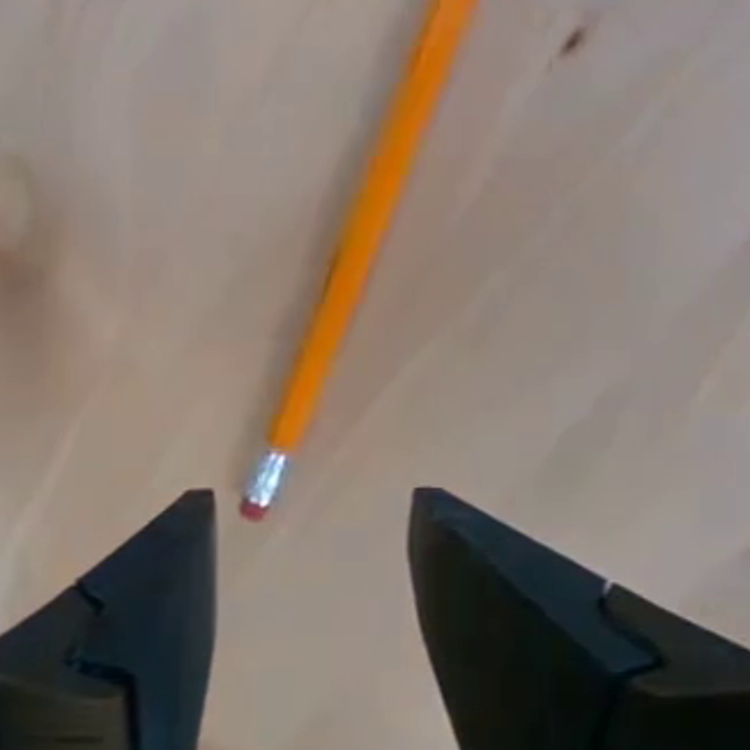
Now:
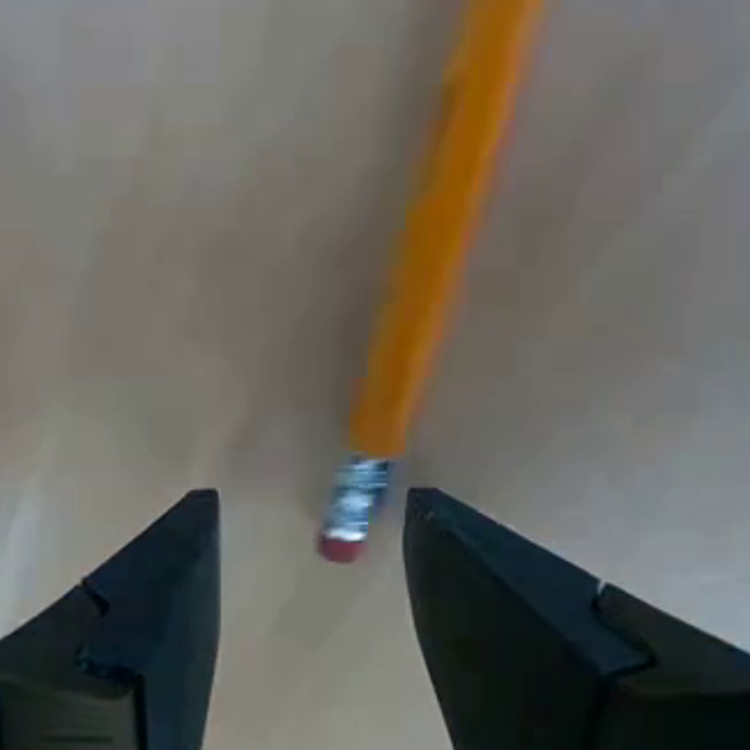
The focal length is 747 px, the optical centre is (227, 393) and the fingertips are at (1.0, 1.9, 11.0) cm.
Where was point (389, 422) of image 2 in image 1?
[294, 430]
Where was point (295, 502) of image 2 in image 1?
[227, 479]
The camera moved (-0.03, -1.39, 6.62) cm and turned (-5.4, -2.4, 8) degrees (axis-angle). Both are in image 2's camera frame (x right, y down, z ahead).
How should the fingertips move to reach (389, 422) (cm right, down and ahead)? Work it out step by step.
Same point in image 1: (294, 430)
Lens distortion: small
Corrected for the turn = (294, 430) rotated by (5.4, 2.4, -8) degrees = (325, 348)
Disparity in y = 348 - 422 = -74 px
Pixels from centre = 348 - 393 = -45 px
Depth = (focal length * move down - pixels from centre * move ahead) / disparity = (747 * (-1.39) - (-45) * 6.62) / (-74) = (-1038.33 - (-297.9)) / (-74) = -740.43 / (-74) = 10.0 cm
Right of the camera = (x - centre x) * depth / focal length = (389 - 227) * 10.0 / 747 = 2.2 cm
Down from the camera = (y - centre y) * depth / focal length = (422 - 393) * 10.0 / 747 = 0.4 cm
Offset = (right, down, depth) - fingertips = (2.2, 0.4, 10.0) - (1.0, 1.9, 11.0) = (1.2, -1.5, -1.0) cm
If I closed now, would that point be between the fingertips? maybe
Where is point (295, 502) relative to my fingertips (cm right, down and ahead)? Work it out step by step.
Same point in image 1: (227, 479)
Lens distortion: small
Corrected for the turn = (227, 479) rotated by (5.4, 2.4, -8) degrees = (265, 405)
Disparity in y = 405 - 502 = -97 px
Pixels from centre = 405 - 393 = 12 px
Depth = (focal length * move down - pixels from centre * move ahead) / disparity = (747 * (-1.39) - 12 * 6.62) / (-97) = (-1038.33 - 79.44) / (-97) = -1117.77 / (-97) = 11.5 cm
Right of the camera = (x - centre x) * depth / focal length = (295 - 227) * 11.5 / 747 = 1.0 cm
Down from the camera = (y - centre y) * depth / focal length = (502 - 393) * 11.5 / 747 = 1.7 cm
Offset = (right, down, depth) - fingertips = (1.0, 1.7, 11.5) - (1.0, 1.9, 11.0) = (0.0, -0.2, 0.5) cm
If I closed now, would that point be between the fingertips? maybe
